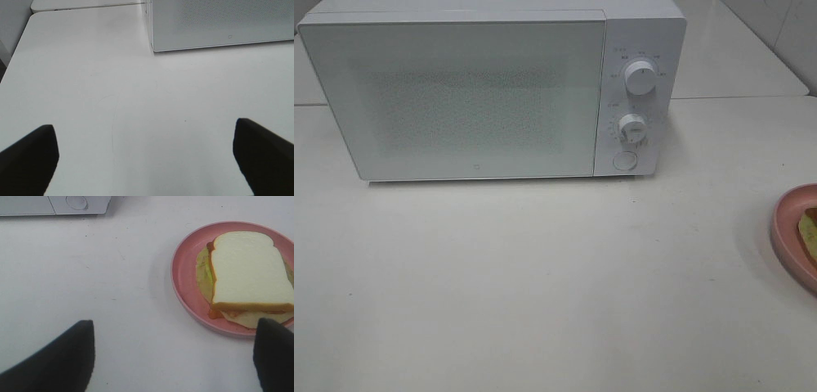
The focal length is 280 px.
Q: On which side, left or right, of the fingers is the pink plate at pixel (188, 263)?
A: right
Q: How far apart sideways are the gripper tips and the sandwich at pixel (250, 276), and in what direction? In centimeters, please.
A: right: 10.5 centimeters
Q: In the direction the fingers point, how far is the sandwich at pixel (250, 276) ahead of the jaws? In centimeters, please.
A: 23.5 centimeters
Q: fingertips to the pink plate at pixel (188, 263), forward component along the approach axis only? In centimeters, please.
A: 30.6 centimeters
